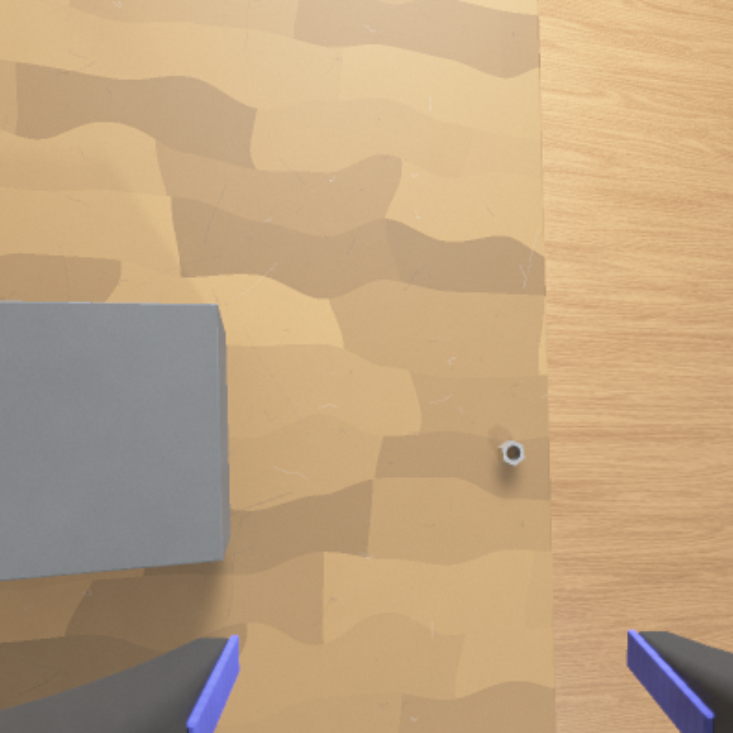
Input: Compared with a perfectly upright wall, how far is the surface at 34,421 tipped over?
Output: 90 degrees
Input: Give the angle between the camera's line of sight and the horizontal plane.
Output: 76 degrees
